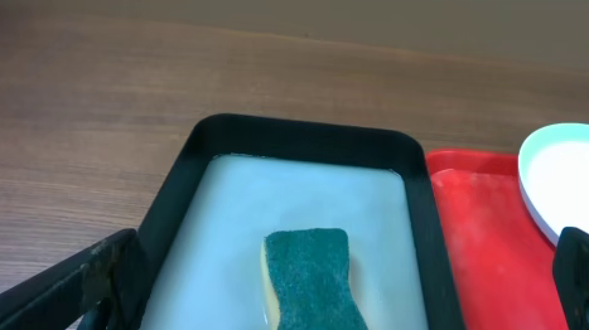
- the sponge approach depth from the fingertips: 0.113m
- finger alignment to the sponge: 0.028m left, 0.118m down
